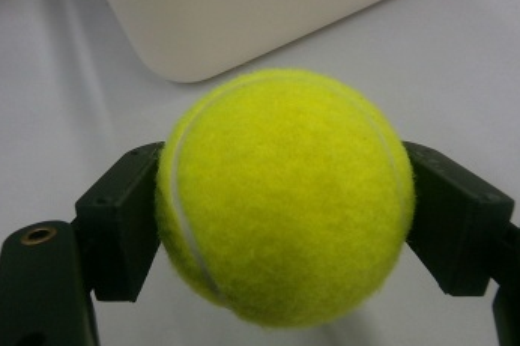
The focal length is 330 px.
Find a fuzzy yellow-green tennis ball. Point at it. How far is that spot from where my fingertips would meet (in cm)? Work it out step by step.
Where the fingertips would meet: pixel (280, 188), depth ≈ 11.2 cm
Fuzzy yellow-green tennis ball: pixel (284, 193), depth ≈ 7.1 cm
Forward = object depth − fingertip depth = 7.1 − 11.2 = -4.1 cm
Right of the fingertips ≈ -0.2 cm
Down from the fingertips ≈ -0.1 cm
Distance = √(forward² + right² + down²) = √((-4.1)² + (-0.2)² + (-0.1)²) = 4.1 cm
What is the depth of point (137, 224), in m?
0.077
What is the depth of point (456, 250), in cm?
7.3
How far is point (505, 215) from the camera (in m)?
0.068
